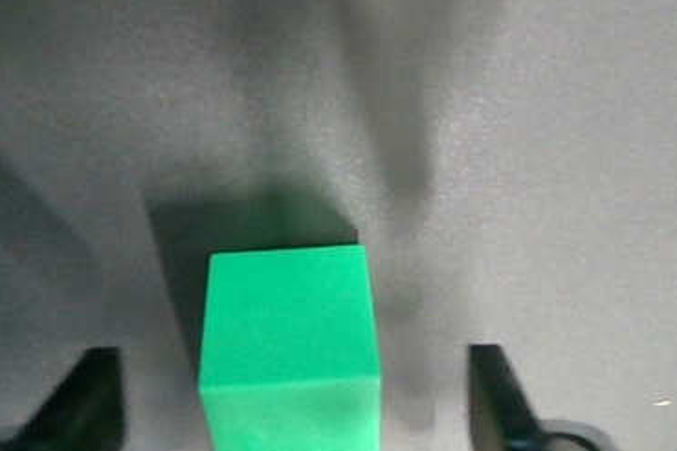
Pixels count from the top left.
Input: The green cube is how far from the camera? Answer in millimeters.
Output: 126 millimeters
